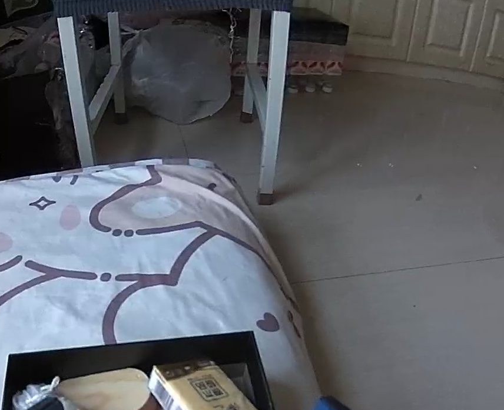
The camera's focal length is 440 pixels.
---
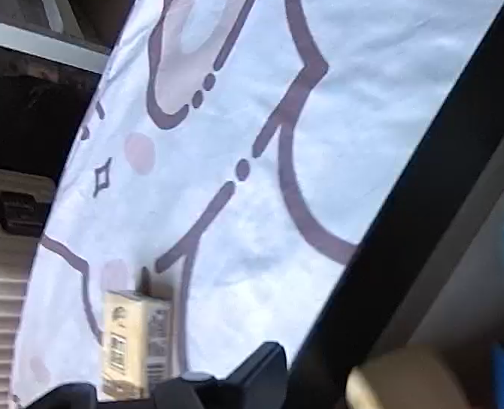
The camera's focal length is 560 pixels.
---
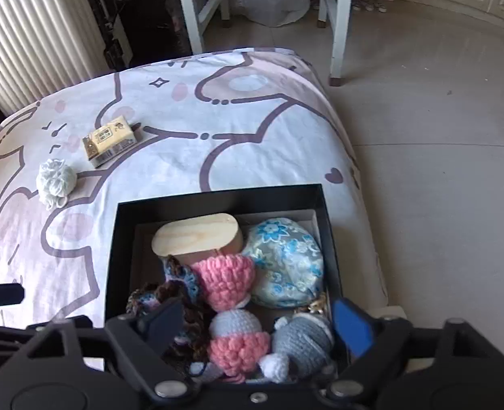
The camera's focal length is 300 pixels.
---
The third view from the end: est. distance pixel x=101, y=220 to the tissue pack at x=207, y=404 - 0.33 metres.
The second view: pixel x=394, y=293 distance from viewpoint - 0.20 metres.
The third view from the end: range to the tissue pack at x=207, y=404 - 0.28 metres.
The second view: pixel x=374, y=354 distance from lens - 0.22 metres.
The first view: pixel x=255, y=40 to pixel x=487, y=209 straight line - 0.69 metres.
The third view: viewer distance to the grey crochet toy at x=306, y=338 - 0.22 metres.
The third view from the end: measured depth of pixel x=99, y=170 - 0.63 metres.
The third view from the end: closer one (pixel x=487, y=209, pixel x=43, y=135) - Pixel x=43, y=135.
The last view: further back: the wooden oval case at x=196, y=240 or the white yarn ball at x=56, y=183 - The white yarn ball.
